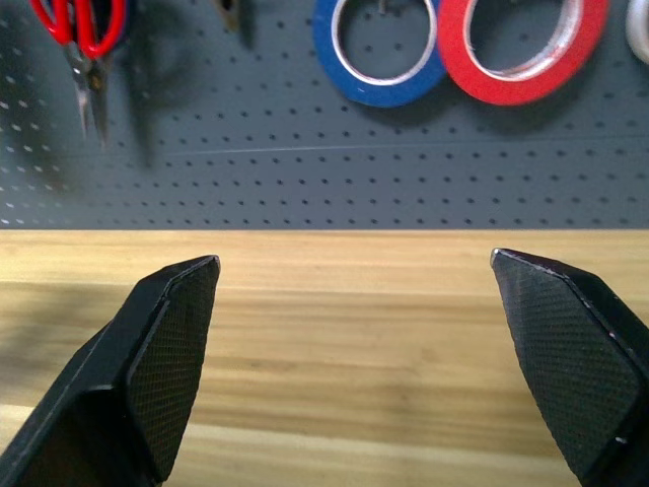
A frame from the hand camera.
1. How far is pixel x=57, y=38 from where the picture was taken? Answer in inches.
about 13.0 inches
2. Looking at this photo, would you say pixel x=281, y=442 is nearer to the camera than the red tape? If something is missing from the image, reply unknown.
yes
